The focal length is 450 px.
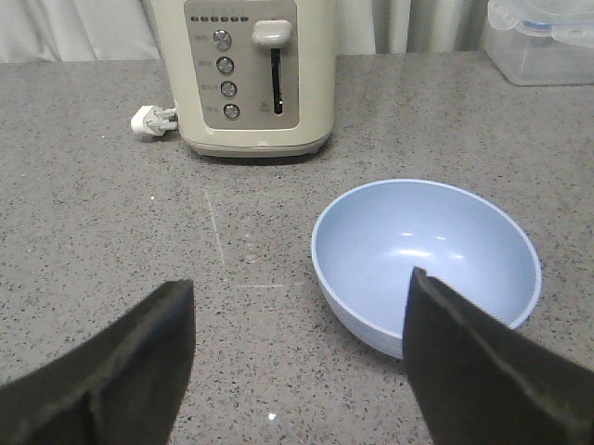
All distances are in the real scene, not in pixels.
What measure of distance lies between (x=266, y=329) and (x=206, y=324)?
0.04 m

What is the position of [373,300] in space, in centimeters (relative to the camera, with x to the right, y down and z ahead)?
(5.1, 6.7, 30.9)

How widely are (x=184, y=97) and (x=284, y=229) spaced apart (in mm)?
142

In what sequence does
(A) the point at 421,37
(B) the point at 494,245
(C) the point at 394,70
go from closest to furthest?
1. (B) the point at 494,245
2. (C) the point at 394,70
3. (A) the point at 421,37

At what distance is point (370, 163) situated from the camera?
1.424 feet

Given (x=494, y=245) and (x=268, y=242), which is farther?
(x=268, y=242)

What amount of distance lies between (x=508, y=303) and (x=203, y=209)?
243mm

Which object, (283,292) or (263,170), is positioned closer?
(283,292)

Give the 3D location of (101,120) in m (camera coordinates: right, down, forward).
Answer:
(-0.215, -0.089, 0.502)

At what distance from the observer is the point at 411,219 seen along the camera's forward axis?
0.33m

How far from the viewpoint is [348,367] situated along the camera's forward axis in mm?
279

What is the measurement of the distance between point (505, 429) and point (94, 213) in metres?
0.38

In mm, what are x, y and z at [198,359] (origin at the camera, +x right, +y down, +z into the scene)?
(-62, 98, 285)

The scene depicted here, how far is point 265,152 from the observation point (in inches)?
16.34

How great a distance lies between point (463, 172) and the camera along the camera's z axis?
0.42 metres

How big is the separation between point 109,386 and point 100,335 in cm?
1.3

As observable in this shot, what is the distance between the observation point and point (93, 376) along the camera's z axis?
0.225ft

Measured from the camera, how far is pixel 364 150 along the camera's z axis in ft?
1.48

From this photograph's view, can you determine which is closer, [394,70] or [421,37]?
[394,70]

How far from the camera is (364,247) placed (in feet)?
1.08

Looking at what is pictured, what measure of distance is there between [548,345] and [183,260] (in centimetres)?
25.5

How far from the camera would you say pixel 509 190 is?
400 mm

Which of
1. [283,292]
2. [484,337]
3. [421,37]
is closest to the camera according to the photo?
[484,337]
